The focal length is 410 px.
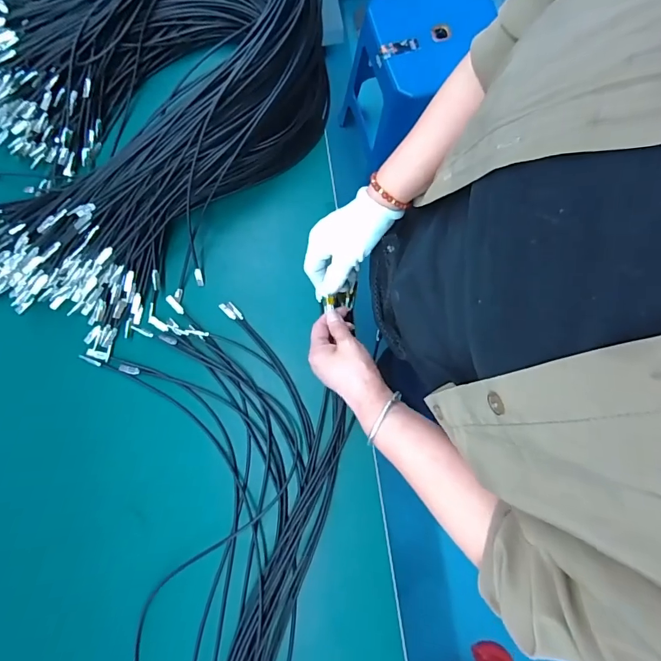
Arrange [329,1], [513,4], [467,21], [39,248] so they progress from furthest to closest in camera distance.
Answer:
[329,1], [467,21], [39,248], [513,4]

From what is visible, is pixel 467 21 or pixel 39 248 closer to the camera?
pixel 39 248

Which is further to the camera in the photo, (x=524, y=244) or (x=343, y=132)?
(x=343, y=132)

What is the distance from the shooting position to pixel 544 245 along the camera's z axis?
0.584ft

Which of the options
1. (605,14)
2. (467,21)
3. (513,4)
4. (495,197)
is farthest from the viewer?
(467,21)

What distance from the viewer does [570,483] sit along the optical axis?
19.1cm

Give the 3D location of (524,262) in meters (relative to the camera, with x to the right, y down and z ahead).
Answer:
(0.089, -0.033, 0.186)

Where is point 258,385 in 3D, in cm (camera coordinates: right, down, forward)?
(-9.0, 6.3, 52.4)

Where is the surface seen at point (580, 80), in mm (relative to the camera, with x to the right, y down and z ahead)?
(106, -107, 163)

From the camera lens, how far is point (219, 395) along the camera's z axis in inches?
20.61

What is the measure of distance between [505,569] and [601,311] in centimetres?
20.0

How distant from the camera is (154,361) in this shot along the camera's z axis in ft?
1.701

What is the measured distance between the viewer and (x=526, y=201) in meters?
0.186

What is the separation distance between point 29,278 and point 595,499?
22.83 inches

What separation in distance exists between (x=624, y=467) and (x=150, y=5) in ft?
2.325

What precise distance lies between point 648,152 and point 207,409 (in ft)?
1.614

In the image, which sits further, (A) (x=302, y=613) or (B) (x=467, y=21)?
(B) (x=467, y=21)

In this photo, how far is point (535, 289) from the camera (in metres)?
0.182

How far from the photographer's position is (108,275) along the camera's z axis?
50.1 centimetres

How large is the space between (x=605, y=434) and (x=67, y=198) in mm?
576

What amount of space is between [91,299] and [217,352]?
0.173 m

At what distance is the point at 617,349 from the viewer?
154mm

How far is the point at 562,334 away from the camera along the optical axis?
0.170 m
